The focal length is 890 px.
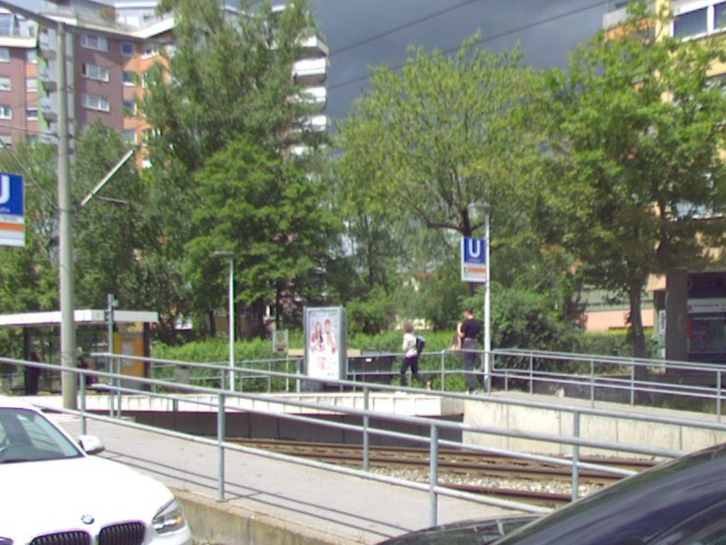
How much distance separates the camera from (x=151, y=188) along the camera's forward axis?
65.5 meters

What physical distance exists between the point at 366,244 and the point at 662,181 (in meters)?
43.7

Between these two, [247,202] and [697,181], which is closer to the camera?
[697,181]

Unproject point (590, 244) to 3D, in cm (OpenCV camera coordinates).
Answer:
(646, -76, 2490)

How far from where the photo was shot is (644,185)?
75.0 ft

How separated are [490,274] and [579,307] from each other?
168 ft

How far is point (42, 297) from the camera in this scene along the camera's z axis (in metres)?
58.2

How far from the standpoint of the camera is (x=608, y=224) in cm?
2489

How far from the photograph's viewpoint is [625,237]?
2452 cm

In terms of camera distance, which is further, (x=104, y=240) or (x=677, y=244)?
(x=104, y=240)

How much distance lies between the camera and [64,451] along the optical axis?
6.34 meters

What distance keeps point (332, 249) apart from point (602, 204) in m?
40.9

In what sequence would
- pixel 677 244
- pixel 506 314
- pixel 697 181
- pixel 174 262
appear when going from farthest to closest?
pixel 174 262 → pixel 506 314 → pixel 677 244 → pixel 697 181

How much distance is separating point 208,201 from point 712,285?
32.8m

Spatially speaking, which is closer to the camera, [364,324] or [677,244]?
[677,244]

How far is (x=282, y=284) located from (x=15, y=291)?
57.0 feet

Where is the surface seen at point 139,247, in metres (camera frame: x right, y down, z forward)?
(-13.29, -1.34, 54.59)

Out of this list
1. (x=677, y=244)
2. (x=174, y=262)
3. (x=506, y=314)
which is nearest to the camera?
(x=677, y=244)

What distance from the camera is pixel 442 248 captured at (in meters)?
48.6

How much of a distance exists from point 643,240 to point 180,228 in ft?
113

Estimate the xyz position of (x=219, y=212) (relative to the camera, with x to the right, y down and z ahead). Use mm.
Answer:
(-8450, -3321, 54229)

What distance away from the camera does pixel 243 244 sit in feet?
169

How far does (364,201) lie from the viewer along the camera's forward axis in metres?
37.3
